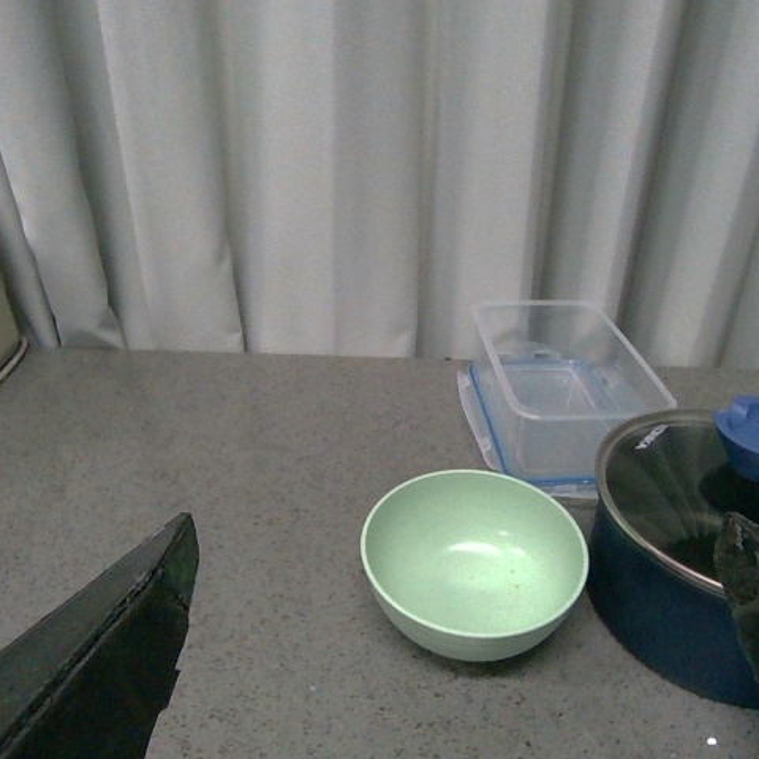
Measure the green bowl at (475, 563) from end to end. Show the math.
Real span: about 13.8 cm
Opposite edges: (398, 486), (548, 636)
Span in pixels = sqrt((548 - 398)^2 + (636 - 486)^2) = 212 px
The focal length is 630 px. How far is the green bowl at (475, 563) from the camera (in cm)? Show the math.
Distance from the camera = focal length * real span / span in pixels = 630 * 13.8 / 212 = 41.0 cm
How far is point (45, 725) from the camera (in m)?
0.07
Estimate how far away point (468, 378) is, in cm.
65.1
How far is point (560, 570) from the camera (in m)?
0.40
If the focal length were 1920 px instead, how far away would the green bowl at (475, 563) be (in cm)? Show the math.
Distance from the camera = focal length * real span / span in pixels = 1920 * 13.8 / 212 = 125.0 cm
